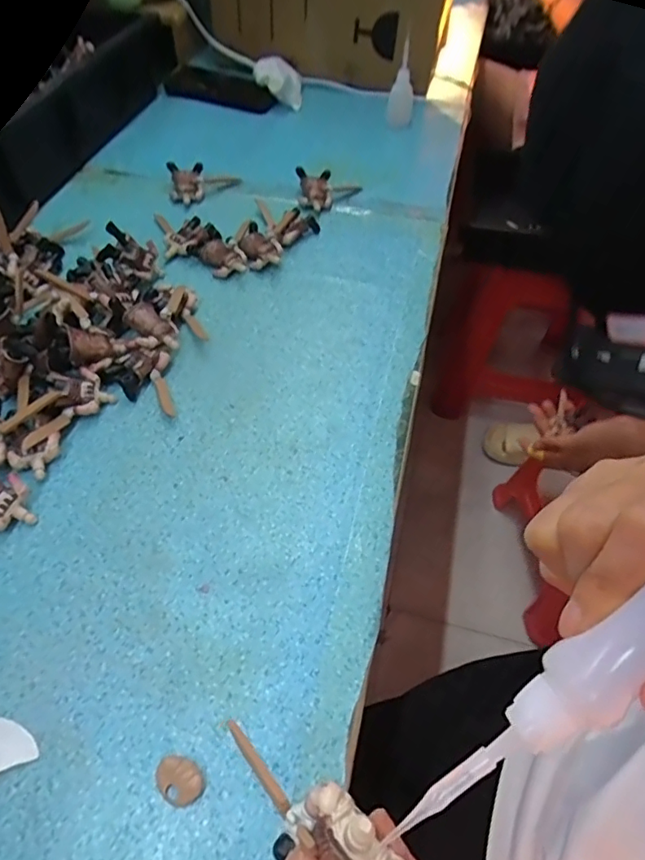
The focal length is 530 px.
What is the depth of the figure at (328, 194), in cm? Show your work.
Edge pixels: (299, 182), (362, 190)
Actual size ~ 7.2 cm
Apparent size = sqrt((362 - 299)**2 + (190 - 182)**2) = 64 px
Distance from the camera = focal length * actual size / apparent size = 530 * 7.2 / 64 = 59.6 cm
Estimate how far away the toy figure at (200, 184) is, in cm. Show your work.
Edge pixels: (171, 180), (241, 182)
Actual size ~ 7.9 cm
Apparent size = sqrt((241 - 171)**2 + (182 - 180)**2) = 70 px
Distance from the camera = focal length * actual size / apparent size = 530 * 7.9 / 70 = 59.8 cm
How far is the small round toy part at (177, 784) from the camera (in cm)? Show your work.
Edge pixels: (180, 755), (180, 808)
Actual size ~ 2.7 cm
Apparent size = 808 - 755 = 53 px
Distance from the camera = focal length * actual size / apparent size = 530 * 2.7 / 53 = 27.0 cm
